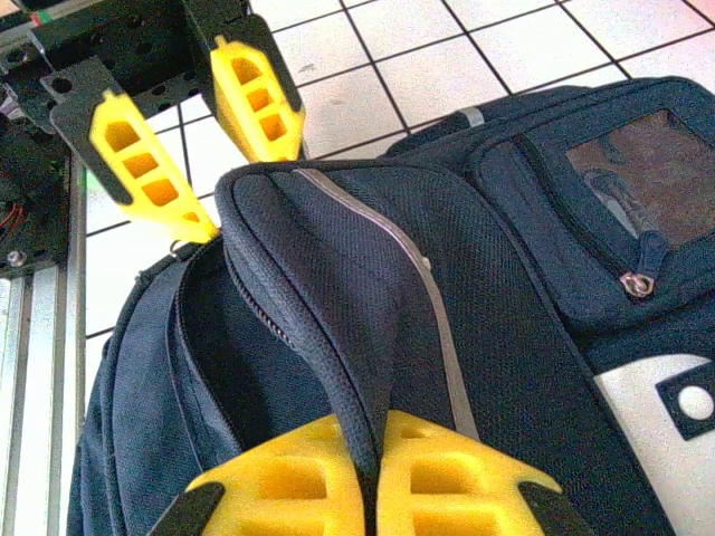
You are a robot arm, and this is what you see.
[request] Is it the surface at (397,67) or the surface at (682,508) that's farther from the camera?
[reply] the surface at (397,67)
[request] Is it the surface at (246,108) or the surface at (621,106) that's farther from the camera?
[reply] the surface at (621,106)
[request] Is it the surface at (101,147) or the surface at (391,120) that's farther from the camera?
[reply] the surface at (391,120)
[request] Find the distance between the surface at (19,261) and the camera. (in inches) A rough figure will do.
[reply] 14 in
